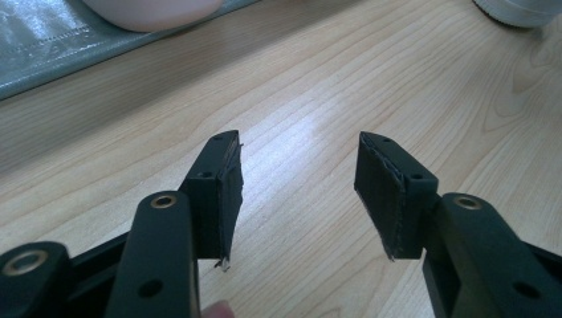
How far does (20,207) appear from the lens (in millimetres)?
134

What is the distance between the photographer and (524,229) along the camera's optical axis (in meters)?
0.186

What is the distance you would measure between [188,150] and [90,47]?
0.093 metres

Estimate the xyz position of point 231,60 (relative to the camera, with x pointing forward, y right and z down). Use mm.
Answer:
(204, -35, -70)

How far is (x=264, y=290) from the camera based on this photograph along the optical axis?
0.454 ft

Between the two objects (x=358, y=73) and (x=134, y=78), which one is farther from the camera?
(x=358, y=73)

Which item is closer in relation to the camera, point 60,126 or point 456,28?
point 60,126

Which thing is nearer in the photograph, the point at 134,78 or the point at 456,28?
the point at 134,78

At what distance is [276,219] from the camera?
156 mm

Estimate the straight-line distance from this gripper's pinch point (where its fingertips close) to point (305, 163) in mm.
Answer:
70

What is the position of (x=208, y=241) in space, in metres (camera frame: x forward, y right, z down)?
(0.082, -0.021, 0.024)

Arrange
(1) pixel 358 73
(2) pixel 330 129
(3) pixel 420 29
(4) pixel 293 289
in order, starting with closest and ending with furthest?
(4) pixel 293 289, (2) pixel 330 129, (1) pixel 358 73, (3) pixel 420 29

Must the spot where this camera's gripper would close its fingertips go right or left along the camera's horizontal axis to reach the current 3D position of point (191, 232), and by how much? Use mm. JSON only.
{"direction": "left", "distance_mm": 25}

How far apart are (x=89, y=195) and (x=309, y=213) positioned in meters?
0.114

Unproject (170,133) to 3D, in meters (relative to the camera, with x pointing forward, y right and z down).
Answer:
(0.168, -0.065, -0.015)

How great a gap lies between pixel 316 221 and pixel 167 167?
8.7 centimetres

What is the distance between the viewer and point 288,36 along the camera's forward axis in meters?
0.228

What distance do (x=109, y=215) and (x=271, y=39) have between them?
0.165 m

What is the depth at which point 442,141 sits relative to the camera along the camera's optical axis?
0.684ft

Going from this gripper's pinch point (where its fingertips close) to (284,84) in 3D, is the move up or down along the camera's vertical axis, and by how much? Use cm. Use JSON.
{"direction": "up", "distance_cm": 4.8}

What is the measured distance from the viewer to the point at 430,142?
0.205m

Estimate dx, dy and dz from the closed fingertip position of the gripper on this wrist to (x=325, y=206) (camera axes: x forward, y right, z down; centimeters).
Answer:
(5.8, 2.1, 3.2)

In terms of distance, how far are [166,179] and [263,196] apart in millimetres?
53

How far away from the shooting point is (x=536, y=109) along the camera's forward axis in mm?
249

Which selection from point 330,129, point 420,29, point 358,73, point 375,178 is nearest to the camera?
point 375,178

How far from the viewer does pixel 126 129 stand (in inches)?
6.43

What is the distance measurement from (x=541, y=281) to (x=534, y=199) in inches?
7.86
